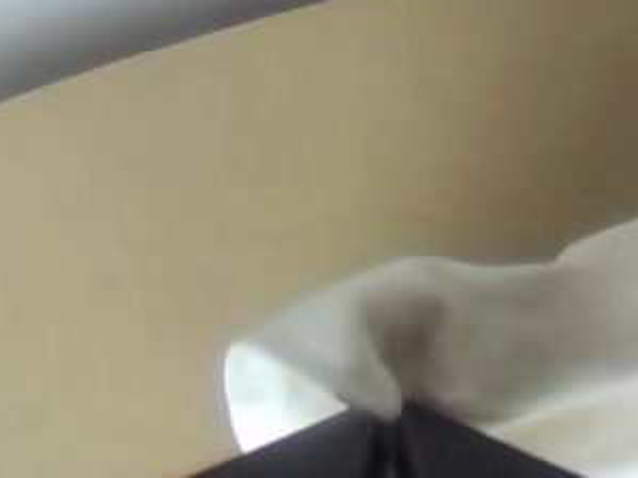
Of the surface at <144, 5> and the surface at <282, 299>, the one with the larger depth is the surface at <144, 5>.
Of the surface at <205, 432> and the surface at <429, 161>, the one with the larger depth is the surface at <429, 161>.
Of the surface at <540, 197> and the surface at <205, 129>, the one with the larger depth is the surface at <205, 129>.
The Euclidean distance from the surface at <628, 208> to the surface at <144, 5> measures 44.2cm.
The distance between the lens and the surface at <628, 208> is 29.5cm.
